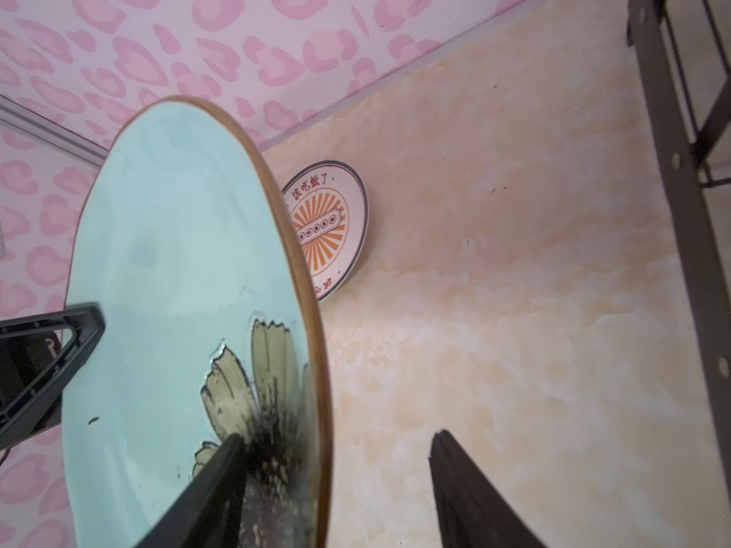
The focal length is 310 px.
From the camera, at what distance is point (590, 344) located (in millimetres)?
220

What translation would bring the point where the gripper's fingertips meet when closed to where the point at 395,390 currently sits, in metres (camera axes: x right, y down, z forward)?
(0.036, 0.047, 0.188)

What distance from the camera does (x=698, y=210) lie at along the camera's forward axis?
15.2 cm

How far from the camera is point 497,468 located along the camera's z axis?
22.7cm

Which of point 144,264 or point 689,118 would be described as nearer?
point 144,264

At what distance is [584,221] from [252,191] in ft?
0.814

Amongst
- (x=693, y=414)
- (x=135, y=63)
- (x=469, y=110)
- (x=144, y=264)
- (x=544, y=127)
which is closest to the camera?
(x=144, y=264)

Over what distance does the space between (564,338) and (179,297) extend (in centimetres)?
24.2

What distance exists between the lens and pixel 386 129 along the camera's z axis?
0.369 meters

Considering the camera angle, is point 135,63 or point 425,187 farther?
point 135,63

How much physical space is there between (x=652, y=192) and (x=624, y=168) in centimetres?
2.4

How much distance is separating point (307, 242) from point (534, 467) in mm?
297

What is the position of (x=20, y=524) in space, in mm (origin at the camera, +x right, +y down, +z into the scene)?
(-604, 411, 471)

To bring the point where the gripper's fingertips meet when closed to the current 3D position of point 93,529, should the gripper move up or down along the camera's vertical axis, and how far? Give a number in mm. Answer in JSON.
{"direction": "down", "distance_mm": 75}

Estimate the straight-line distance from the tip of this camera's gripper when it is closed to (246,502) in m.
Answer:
0.027

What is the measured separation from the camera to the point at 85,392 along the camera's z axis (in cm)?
15.9

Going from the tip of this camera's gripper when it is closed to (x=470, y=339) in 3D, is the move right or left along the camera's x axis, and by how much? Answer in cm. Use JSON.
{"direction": "right", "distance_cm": 9.4}

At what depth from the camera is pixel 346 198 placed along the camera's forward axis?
0.365 m

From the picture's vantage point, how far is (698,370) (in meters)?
0.192

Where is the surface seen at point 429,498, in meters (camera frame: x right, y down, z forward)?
(0.048, 0.164, 0.244)

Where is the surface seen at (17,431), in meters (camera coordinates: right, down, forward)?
(-0.187, 0.079, 0.144)

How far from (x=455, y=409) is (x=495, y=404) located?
0.100 ft

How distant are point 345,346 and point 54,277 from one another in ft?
2.048

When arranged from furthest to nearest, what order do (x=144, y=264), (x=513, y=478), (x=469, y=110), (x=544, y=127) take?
(x=469, y=110) > (x=544, y=127) > (x=513, y=478) > (x=144, y=264)

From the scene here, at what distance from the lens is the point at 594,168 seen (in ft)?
0.808

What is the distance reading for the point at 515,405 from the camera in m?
0.232

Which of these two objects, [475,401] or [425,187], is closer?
[475,401]
